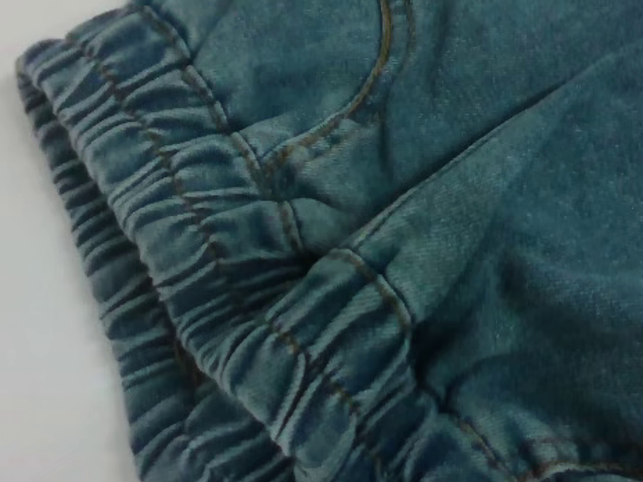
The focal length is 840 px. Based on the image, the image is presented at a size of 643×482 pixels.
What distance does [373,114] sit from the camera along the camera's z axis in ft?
0.845

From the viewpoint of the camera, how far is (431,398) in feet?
0.735

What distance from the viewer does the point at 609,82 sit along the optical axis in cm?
26.2

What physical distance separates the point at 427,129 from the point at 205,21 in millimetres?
74

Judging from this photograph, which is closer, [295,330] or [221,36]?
[295,330]

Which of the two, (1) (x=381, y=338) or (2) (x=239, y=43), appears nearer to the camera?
(1) (x=381, y=338)

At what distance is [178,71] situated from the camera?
0.249 m

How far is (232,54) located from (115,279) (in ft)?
0.250

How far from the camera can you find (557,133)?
255 millimetres

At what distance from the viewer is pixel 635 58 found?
0.871ft

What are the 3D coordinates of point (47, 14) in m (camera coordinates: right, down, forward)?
(-0.085, -0.071, 0.268)

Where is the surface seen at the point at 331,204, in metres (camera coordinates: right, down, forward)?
(0.003, -0.011, 0.243)

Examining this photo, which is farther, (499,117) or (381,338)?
(499,117)

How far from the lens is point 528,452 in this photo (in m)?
0.216

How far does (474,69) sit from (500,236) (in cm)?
5.8

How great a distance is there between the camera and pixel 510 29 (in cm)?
27.0

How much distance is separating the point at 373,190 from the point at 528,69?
0.215ft

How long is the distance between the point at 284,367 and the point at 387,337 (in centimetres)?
2.7

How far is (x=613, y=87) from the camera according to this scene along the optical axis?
0.262 m

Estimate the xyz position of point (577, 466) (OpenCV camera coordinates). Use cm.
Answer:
(6.5, 5.8, 21.6)

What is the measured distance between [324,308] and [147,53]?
95 millimetres
